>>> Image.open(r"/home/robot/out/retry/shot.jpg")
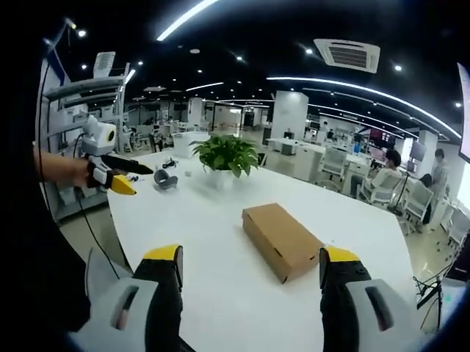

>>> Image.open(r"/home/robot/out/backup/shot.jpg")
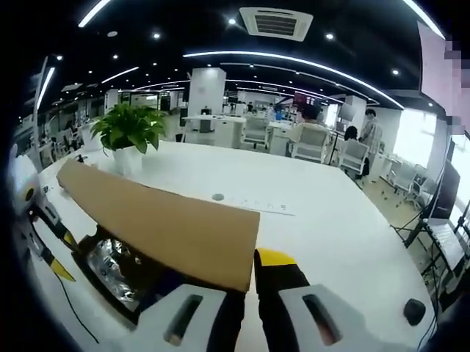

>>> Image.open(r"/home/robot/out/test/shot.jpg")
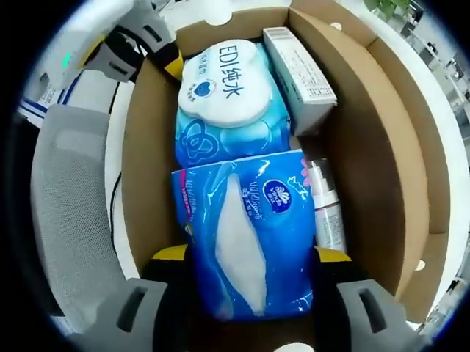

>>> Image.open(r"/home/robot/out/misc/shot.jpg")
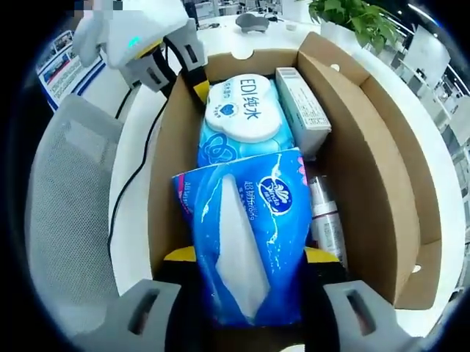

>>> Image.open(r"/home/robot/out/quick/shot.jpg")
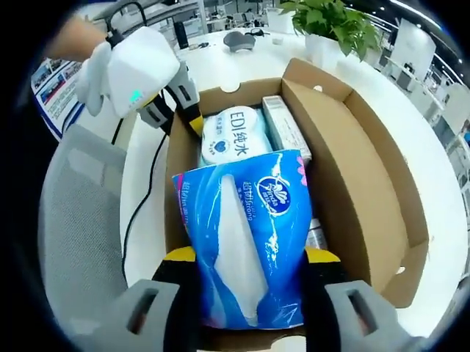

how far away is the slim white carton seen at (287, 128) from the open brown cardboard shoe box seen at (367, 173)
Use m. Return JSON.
{"answer_m": 0.11}
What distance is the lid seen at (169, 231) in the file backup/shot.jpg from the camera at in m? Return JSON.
{"answer_m": 0.09}
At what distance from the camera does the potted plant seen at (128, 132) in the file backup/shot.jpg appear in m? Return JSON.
{"answer_m": 0.44}
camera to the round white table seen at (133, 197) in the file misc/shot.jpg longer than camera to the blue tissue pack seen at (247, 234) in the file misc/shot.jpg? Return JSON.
{"answer": true}
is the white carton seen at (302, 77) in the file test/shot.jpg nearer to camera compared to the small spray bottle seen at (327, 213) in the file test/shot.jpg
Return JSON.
{"answer": true}
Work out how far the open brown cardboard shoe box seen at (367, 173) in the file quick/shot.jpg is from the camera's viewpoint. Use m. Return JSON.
{"answer_m": 0.14}
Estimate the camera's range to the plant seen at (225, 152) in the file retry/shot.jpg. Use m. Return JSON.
{"answer_m": 0.79}
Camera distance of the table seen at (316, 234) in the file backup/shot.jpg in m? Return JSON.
{"answer_m": 0.37}
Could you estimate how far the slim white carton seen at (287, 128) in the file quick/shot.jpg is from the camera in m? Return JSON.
{"answer_m": 0.17}
